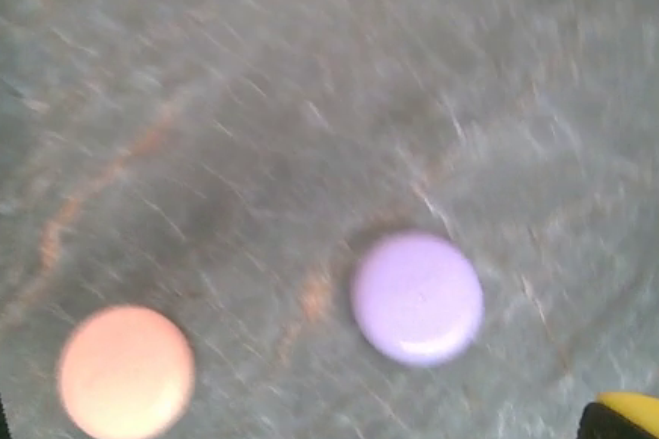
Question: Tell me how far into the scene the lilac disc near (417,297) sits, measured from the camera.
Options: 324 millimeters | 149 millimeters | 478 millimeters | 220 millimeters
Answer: 220 millimeters

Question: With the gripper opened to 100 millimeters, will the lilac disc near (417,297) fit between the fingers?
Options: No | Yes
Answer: Yes

